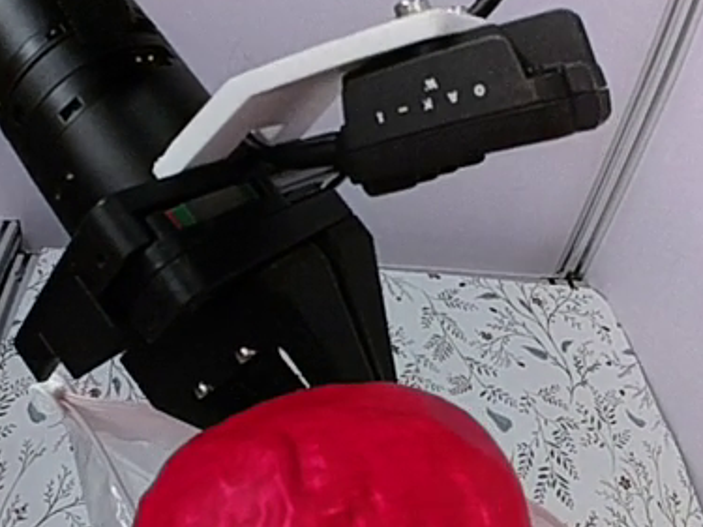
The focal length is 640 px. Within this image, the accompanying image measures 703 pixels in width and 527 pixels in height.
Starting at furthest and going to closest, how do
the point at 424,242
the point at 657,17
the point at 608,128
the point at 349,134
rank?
the point at 424,242 > the point at 608,128 > the point at 657,17 > the point at 349,134

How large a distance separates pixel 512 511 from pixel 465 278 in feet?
2.298

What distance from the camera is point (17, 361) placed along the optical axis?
557mm

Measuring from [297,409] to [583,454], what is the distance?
22.67 inches

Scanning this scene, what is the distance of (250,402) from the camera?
176 millimetres

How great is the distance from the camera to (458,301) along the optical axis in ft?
2.419

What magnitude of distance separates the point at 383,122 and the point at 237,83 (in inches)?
1.23

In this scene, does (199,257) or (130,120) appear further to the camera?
(130,120)

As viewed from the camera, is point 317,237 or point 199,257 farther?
point 317,237

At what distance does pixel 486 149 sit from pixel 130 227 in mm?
70

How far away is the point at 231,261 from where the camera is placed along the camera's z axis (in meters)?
0.132

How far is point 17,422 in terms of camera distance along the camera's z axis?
0.504 m

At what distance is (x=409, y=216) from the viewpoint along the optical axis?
2.597 ft

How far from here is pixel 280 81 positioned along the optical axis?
0.123m

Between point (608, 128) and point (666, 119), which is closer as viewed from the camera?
point (666, 119)

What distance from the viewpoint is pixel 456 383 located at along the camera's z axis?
24.94 inches

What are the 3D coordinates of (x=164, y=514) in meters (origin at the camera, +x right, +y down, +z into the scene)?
(-0.025, 0.033, 0.078)

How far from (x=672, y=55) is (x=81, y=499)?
757 millimetres

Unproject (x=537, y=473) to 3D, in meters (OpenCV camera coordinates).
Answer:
(0.176, 0.194, 0.561)

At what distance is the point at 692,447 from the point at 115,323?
2.119 feet

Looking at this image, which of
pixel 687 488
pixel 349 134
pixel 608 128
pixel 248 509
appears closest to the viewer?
pixel 248 509

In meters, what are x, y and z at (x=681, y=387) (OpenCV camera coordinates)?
(0.363, 0.128, 0.629)

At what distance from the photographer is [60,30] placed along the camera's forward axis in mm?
155
